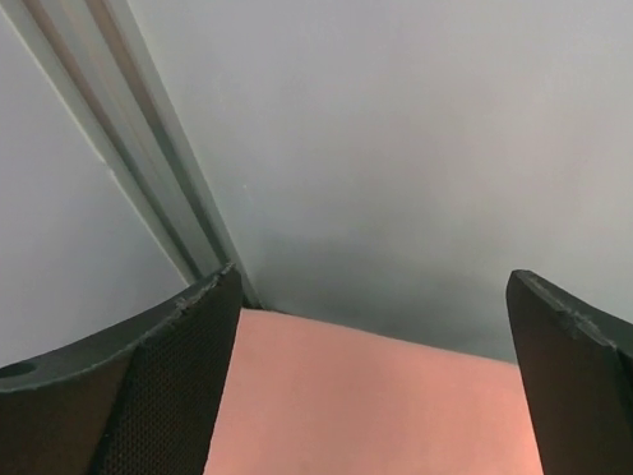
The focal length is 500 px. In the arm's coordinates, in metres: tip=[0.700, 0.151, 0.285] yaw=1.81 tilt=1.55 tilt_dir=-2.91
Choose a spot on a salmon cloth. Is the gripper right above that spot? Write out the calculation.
Salmon cloth: pixel (377, 420)
Where the gripper would land: (380, 414)
Gap right in the image ≈ -0.002 m
Gap up in the image ≈ -0.003 m
Image right, in the arm's axes = (cos(yaw), sin(yaw)) = (cos(1.81), sin(1.81)) = (-0.237, 0.972)
Image up, in the arm's axes = (-sin(yaw), cos(yaw)) = (-0.972, -0.237)
Move = gap right × image right + gap up × image up = -0.002 × (-0.237, 0.972) + (-0.003) × (-0.972, -0.237) = (0.003, -0.001) m
Target = tip + move = (0.700, 0.151) + (0.003, -0.001) = (0.703, 0.150) m
Length of the move = √(0.003² + (-0.001)²) = 0.003 m
Lined up (within 0.02 m)? 0.003 < 0.02, so yes
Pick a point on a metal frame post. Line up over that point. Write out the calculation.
Metal frame post: pixel (121, 129)
Where the gripper would land: (380, 414)
Gap right in the image ≈ -0.119 m
Gap up in the image ≈ 0.098 m
Image right, in the arm's axes = (cos(yaw), sin(yaw)) = (cos(1.81), sin(1.81)) = (-0.237, 0.972)
Image up, in the arm's axes = (-sin(yaw), cos(yaw)) = (-0.972, -0.237)
Move = gap right × image right + gap up × image up = -0.119 × (-0.237, 0.972) + 0.098 × (-0.972, -0.237) = (-0.067, -0.139) m
Target = tip + move = (0.700, 0.151) + (-0.067, -0.139) = (0.633, 0.012) m
Length of the move = √((-0.067)² + (-0.139)²) = 0.154 m
Lined up already (within 0.02 m)? 0.154 ≥ 0.02, so no
